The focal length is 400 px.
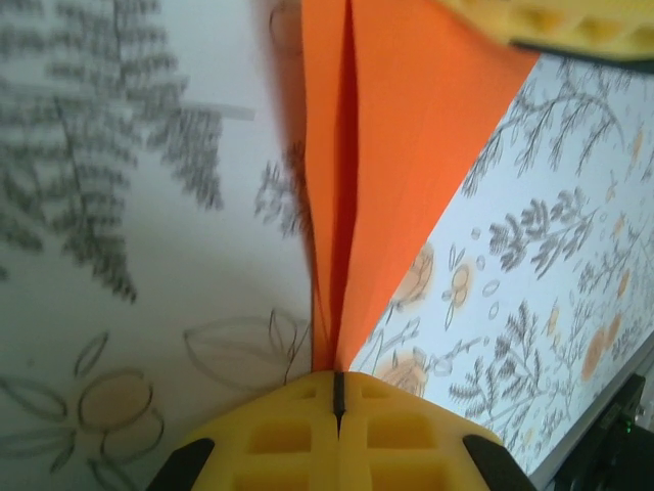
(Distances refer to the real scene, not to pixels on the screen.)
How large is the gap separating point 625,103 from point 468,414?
16.8 centimetres

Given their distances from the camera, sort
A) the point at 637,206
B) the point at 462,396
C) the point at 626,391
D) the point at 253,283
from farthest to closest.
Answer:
the point at 626,391 → the point at 637,206 → the point at 462,396 → the point at 253,283

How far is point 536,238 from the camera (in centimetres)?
15.8

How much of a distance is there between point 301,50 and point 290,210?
0.093 feet

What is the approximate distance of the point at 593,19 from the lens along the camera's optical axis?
79mm

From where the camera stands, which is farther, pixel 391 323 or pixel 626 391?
pixel 626 391

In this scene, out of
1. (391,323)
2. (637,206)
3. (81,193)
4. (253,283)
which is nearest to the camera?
(81,193)

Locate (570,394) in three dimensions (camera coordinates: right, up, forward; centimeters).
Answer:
(15.3, -9.4, 25.1)

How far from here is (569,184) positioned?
6.62 inches

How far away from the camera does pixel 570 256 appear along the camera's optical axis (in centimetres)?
19.0

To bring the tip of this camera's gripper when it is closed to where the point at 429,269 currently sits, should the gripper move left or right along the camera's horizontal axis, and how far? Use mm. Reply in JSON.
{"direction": "right", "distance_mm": 26}

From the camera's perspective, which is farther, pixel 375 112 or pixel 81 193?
pixel 375 112

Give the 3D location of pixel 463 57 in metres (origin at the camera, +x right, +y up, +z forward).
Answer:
(0.033, 0.047, 0.099)

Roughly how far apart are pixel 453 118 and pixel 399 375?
2.85 inches

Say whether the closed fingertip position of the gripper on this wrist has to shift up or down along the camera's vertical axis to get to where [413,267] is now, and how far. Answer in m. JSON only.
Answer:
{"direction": "up", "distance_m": 0.029}

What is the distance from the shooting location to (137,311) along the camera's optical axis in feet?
0.201

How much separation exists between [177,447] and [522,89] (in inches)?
5.21

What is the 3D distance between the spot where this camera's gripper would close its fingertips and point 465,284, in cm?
5.8

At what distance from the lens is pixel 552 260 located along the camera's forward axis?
17.4cm

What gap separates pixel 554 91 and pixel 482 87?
0.161 ft

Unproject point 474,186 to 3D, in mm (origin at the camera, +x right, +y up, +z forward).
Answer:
(43, 18, 118)

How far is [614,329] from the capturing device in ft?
0.960

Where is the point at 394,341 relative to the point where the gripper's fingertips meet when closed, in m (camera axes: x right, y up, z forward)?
(0.016, 0.008, 0.015)

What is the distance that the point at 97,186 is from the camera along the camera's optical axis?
2.12 inches

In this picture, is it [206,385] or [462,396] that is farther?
[462,396]

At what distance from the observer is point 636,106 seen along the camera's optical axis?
0.205 m

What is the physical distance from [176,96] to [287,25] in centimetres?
2.4
